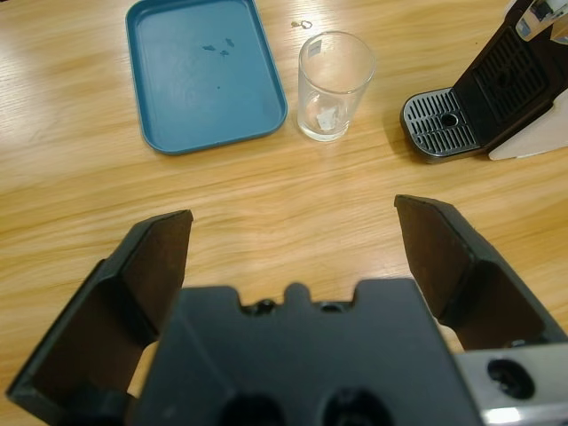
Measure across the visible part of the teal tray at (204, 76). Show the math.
Actual size ~ 17.2 cm
Edge pixels: (133, 81), (272, 58)
Apparent size = sqrt((272 - 133)**2 + (81 - 58)**2) = 141 px
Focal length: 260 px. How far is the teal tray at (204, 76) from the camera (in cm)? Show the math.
Depth = focal length * actual size / apparent size = 260 * 17.2 / 141 = 31.7 cm
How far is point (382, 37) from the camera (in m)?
0.359
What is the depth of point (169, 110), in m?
0.317
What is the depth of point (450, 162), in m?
0.318
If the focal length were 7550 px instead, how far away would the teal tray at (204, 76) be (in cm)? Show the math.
Depth = focal length * actual size / apparent size = 7550 * 17.2 / 141 = 921.0 cm
